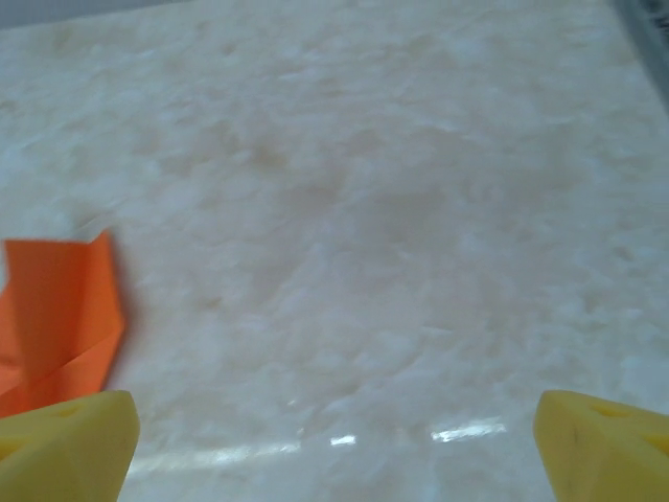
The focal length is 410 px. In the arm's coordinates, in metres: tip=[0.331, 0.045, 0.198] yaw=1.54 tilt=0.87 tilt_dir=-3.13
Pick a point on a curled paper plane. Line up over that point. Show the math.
Curled paper plane: pixel (61, 316)
Going straight down, the gripper lands at: (352, 429)
Error right in the picture ≈ -0.210 m
Error up in the picture ≈ 0.078 m
Picture right, in the arm's axes = (cos(yaw), sin(yaw)) = (cos(1.54), sin(1.54)) = (0.031, 1.000)
Picture up, in the arm's axes = (-sin(yaw), cos(yaw)) = (-1.000, 0.031)
Move = error right × picture right + error up × picture up = -0.210 × (0.031, 1.000) + 0.078 × (-1.000, 0.031) = (-0.085, -0.208) m
Goal = tip + move = (0.331, 0.045) + (-0.085, -0.208) = (0.246, -0.163) m
Length of the move = √((-0.085)² + (-0.208)²) = 0.225 m
Lined up to begin with (within 0.02 m)? 0.225 ≥ 0.02, so no
